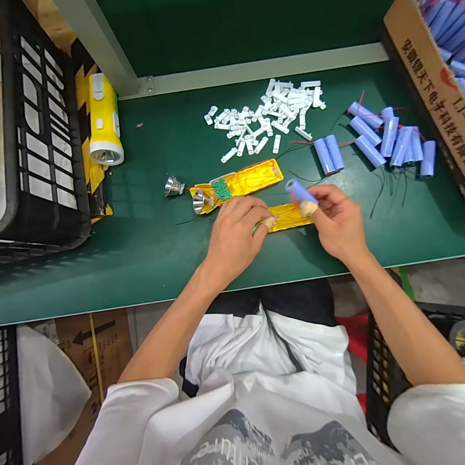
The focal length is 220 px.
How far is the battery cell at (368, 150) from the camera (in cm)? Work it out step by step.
Opposite edges: (357, 137), (382, 165)
Real size ≈ 6.8 cm
Size in the image = √((382 - 357)² + (165 - 137)²) = 38 px
Distance from the camera = focal length · real size / size in the image = 220 · 6.8 / 38 = 39.4 cm
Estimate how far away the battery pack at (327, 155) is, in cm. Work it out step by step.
Opposite edges: (322, 138), (335, 172)
Real size ≈ 6.7 cm
Size in the image = √((335 - 322)² + (172 - 138)²) = 36 px
Distance from the camera = focal length · real size / size in the image = 220 · 6.7 / 36 = 40.9 cm
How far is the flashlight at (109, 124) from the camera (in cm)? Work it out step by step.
Opposite edges: (98, 73), (107, 165)
Real size ≈ 16.9 cm
Size in the image = √((107 - 98)² + (165 - 73)²) = 92 px
Distance from the camera = focal length · real size / size in the image = 220 · 16.9 / 92 = 40.4 cm
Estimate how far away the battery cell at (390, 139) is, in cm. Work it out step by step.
Opposite edges: (392, 117), (386, 158)
Real size ≈ 7.4 cm
Size in the image = √((392 - 386)² + (158 - 117)²) = 41 px
Distance from the camera = focal length · real size / size in the image = 220 · 7.4 / 41 = 39.7 cm
